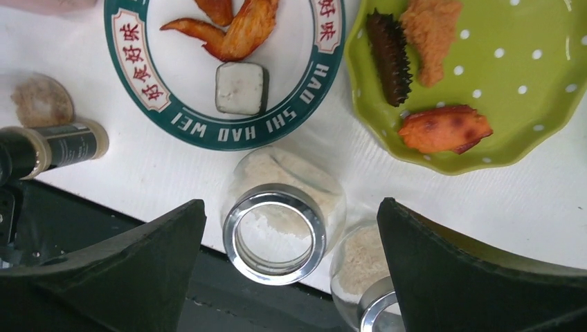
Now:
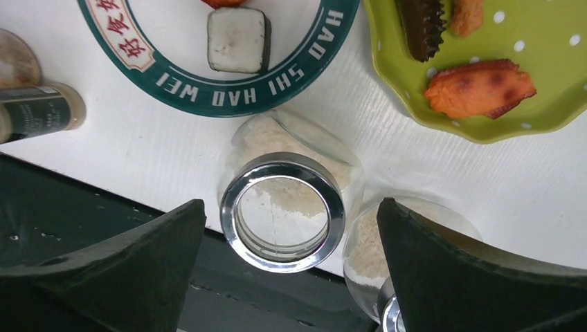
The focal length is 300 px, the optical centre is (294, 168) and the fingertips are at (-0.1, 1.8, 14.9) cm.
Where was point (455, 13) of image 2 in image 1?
[421, 68]
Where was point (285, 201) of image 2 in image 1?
[280, 224]
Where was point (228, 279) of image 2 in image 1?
[228, 295]
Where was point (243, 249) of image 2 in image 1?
[241, 264]
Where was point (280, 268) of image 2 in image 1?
[272, 280]
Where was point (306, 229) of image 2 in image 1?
[297, 248]
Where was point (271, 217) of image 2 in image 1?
[266, 238]
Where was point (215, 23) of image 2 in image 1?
[222, 74]
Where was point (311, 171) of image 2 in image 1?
[299, 200]
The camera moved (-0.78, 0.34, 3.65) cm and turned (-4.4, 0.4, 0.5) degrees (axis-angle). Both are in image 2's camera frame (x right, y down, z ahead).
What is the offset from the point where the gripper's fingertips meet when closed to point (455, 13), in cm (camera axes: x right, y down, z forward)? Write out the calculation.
Same point in image 1: (421, 68)
Lens distortion: small
Without the rotation = (421, 68) rotated by (4.4, -0.4, -0.5) degrees = (421, 41)
Shift in x = 421 − 455 = -34 px
Pixels from centre = 421 − 294 = 127 px
Depth = (focal length × move right − pixels from centre × move ahead) / shift = (300 × (-0.78) − 127 × 3.65) / (-34) = (-234 − 463.55) / (-34) = -697.55 / (-34) = 20.5 cm
Right of the camera ≈ 11.2 cm
Down from the camera ≈ -10.8 cm
Offset = (right, down, depth) − fingertips = (11.2, -10.8, 20.5) − (-0.1, 1.8, 14.9) = (11.3, -12.6, 5.6) cm
If I closed now, would that point be between the fingertips? no
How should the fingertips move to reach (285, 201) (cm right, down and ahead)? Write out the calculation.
Same point in image 1: (280, 224)
Lens distortion: small
Without the rotation = (280, 224) rotated by (4.4, -0.4, -0.5) degrees = (278, 201)
Shift in x = 278 − 285 = -7 px, too small to triangulate
Depth ≈ 16.5 cm
Right of the camera = (x − centre x) × depth / focal length = (285 − 294) × 16.5 / 300 = -0.5 cm
Down from the camera = (y − centre y) × depth / focal length = (201 − 168) × 16.5 / 300 = 1.8 cm
Offset = (right, down, depth) − fingertips = (-0.5, 1.8, 16.5) − (-0.1, 1.8, 14.9) = (-0.4, 0.0, 1.6) cm
If I closed now, would that point be between the fingertips? maybe
